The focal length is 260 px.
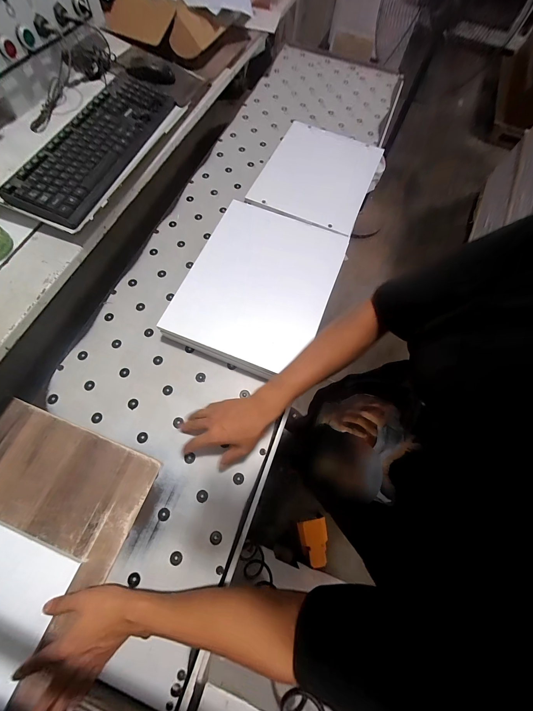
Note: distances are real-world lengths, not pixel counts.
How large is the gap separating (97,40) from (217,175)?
13.28 inches

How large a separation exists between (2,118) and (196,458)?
2.489 feet

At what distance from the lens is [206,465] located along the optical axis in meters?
0.486

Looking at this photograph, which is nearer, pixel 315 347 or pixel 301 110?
pixel 315 347

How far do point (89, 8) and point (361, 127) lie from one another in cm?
74.3

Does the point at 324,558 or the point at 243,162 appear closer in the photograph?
the point at 243,162

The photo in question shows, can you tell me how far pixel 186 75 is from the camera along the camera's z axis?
0.655m

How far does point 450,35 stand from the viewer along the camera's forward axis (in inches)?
46.49

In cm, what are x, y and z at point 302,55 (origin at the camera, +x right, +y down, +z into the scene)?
(12.4, -104.3, 93.8)

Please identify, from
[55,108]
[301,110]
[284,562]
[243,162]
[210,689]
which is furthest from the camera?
[284,562]

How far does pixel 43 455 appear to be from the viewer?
45.9 cm

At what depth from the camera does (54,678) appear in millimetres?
342

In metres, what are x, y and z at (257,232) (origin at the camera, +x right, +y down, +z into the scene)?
(-0.025, -0.314, 0.679)

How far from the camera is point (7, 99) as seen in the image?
0.494m

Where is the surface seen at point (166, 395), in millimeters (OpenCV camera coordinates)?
(-204, 82, 526)

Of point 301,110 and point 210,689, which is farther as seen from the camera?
point 301,110

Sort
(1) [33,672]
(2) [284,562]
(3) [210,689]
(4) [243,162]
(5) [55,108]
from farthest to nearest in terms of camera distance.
(2) [284,562] → (4) [243,162] → (5) [55,108] → (3) [210,689] → (1) [33,672]

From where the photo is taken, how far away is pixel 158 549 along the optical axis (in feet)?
1.413

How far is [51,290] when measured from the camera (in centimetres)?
46.4

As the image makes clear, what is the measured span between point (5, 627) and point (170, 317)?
22.51 inches

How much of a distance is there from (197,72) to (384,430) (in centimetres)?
93.5

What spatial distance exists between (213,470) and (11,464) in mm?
354

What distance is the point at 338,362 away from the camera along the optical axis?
411 millimetres
